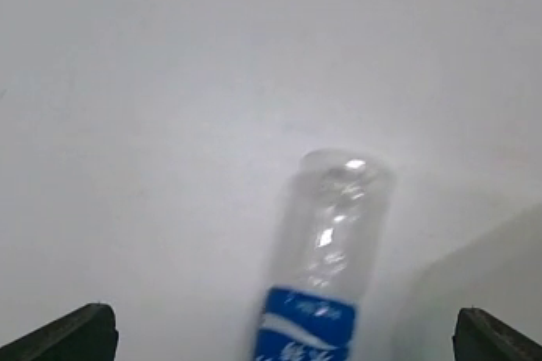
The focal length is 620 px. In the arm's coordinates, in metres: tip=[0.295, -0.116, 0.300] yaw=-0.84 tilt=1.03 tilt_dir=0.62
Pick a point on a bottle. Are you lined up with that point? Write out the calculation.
Bottle: pixel (341, 191)
Where the gripper would land if lowered straight down: (224, 328)
Offset right in the picture ≈ 0.083 m
Offset up in the picture ≈ 0.100 m
Picture right, in the arm's axes = (cos(yaw), sin(yaw)) = (cos(-0.84), sin(-0.84)) = (0.667, -0.745)
Picture up, in the arm's axes = (-sin(yaw), cos(yaw)) = (0.745, 0.667)
Move = offset right × picture right + offset up × picture up = 0.083 × (0.667, -0.745) + 0.100 × (0.745, 0.667) = (0.130, 0.005) m
Target = tip + move = (0.295, -0.116) + (0.130, 0.005) = (0.425, -0.111) m
Length of the move = √(0.130² + 0.005²) = 0.130 m
Lined up (within 0.02 m)? 0.130 ≥ 0.02, so no
